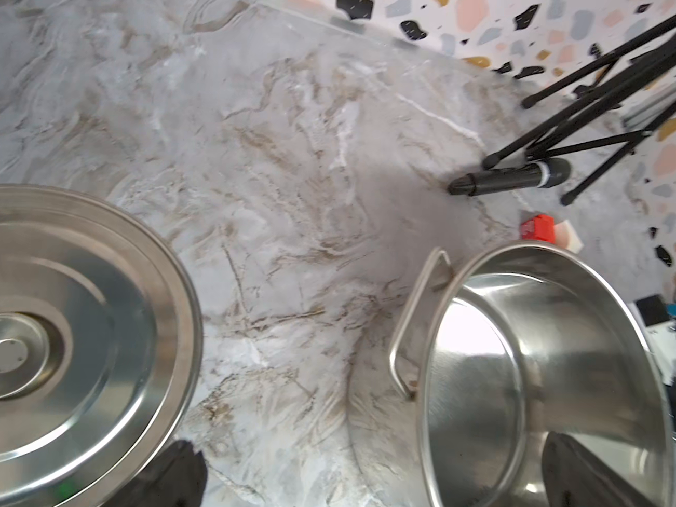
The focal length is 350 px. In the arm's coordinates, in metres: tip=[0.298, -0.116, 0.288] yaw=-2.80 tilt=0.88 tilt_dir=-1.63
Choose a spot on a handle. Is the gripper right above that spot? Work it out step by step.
Handle: pixel (405, 392)
Going straight down, the gripper lands at: (251, 401)
Gap right in the picture ≈ 0.077 m
Gap up in the picture ≈ 0.011 m
Picture right, in the arm's axes = (cos(yaw), sin(yaw)) = (cos(-2.80), sin(-2.80)) = (-0.942, -0.335)
Picture up, in the arm's axes = (-sin(yaw), cos(yaw)) = (0.335, -0.942)
Move = gap right * picture right + gap up * picture up = 0.077 * (-0.942, -0.335) + 0.011 * (0.335, -0.942) = (-0.069, -0.036) m
Target = tip + move = (0.298, -0.116) + (-0.069, -0.036) = (0.229, -0.152) m
Distance to move = sqrt((-0.069)^2 + (-0.036)^2) = 0.078 m
Lined up (within 0.02 m)? 0.078 >= 0.02, so no
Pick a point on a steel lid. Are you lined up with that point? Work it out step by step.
Steel lid: pixel (42, 331)
Going straight down, the gripper lands at: (251, 401)
Gap right in the picture ≈ -0.171 m
Gap up in the picture ≈ 0.054 m
Picture right, in the arm's axes = (cos(yaw), sin(yaw)) = (cos(-2.80), sin(-2.80)) = (-0.942, -0.335)
Picture up, in the arm's axes = (-sin(yaw), cos(yaw)) = (0.335, -0.942)
Move = gap right * picture right + gap up * picture up = -0.171 * (-0.942, -0.335) + 0.054 * (0.335, -0.942) = (0.179, 0.006) m
Target = tip + move = (0.298, -0.116) + (0.179, 0.006) = (0.477, -0.110) m
Distance to move = sqrt(0.179^2 + 0.006^2) = 0.179 m
Lined up (within 0.02 m)? 0.179 >= 0.02, so no
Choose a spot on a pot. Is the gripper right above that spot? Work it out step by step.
Pot: pixel (516, 353)
Going straight down, the gripper lands at: (251, 401)
Gap right in the picture ≈ 0.324 m
Gap up in the picture ≈ 0.047 m
Picture right, in the arm's axes = (cos(yaw), sin(yaw)) = (cos(-2.80), sin(-2.80)) = (-0.942, -0.335)
Picture up, in the arm's axes = (-sin(yaw), cos(yaw)) = (0.335, -0.942)
Move = gap right * picture right + gap up * picture up = 0.324 * (-0.942, -0.335) + 0.047 * (0.335, -0.942) = (-0.289, -0.153) m
Target = tip + move = (0.298, -0.116) + (-0.289, -0.153) = (0.009, -0.269) m
Distance to move = sqrt((-0.289)^2 + (-0.153)^2) = 0.327 m
Lined up (within 0.02 m)? 0.327 >= 0.02, so no
